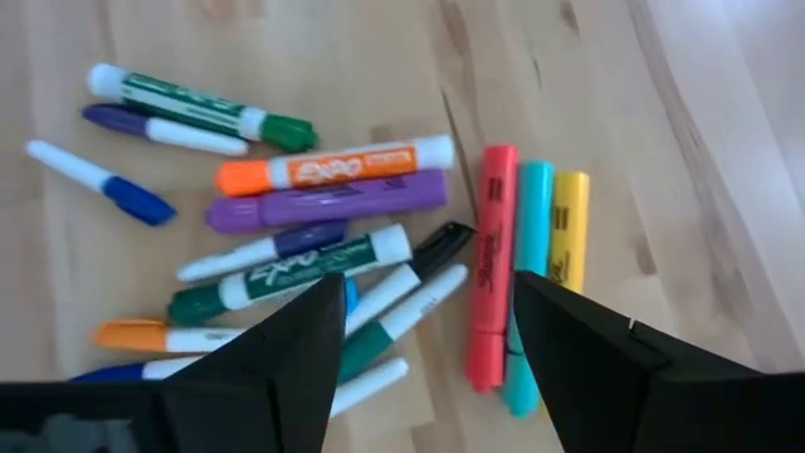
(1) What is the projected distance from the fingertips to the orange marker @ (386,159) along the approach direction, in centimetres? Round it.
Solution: 11
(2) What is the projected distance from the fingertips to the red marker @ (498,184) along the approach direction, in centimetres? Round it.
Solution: 10
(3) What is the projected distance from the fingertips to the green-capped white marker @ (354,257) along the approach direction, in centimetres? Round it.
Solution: 8
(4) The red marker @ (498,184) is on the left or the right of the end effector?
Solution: right
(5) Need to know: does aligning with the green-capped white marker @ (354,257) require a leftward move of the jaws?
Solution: yes
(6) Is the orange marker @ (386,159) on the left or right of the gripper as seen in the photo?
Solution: left
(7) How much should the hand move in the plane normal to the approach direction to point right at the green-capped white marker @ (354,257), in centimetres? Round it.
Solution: 3 to the left and 3 down
